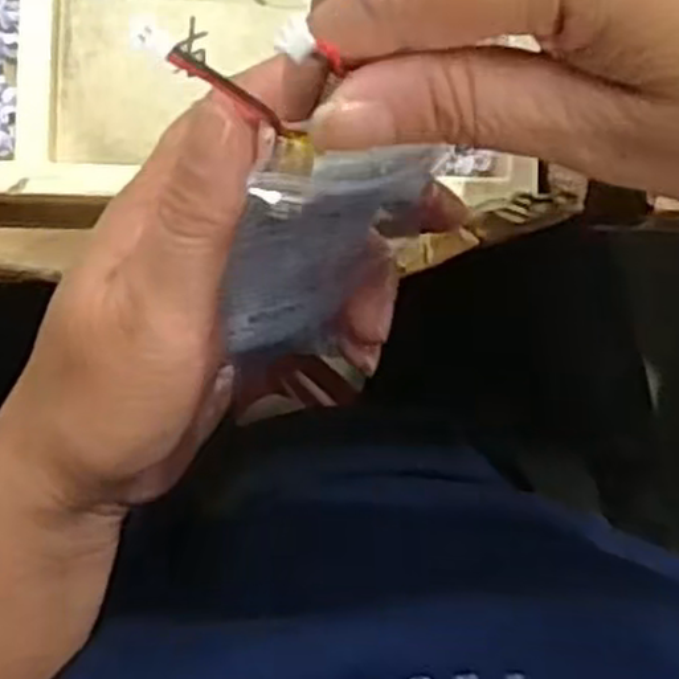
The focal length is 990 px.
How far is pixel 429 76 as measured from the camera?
185mm

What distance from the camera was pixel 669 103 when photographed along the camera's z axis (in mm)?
170

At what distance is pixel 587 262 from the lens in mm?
647

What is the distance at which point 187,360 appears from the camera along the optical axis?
227mm

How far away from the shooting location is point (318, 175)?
21.8 centimetres

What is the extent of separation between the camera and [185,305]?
220 mm

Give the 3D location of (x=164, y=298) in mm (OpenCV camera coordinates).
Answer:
(-39, -9, 218)

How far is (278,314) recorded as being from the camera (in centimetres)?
27.1

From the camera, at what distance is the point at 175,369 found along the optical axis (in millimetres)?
226

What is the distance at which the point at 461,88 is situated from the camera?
0.607ft
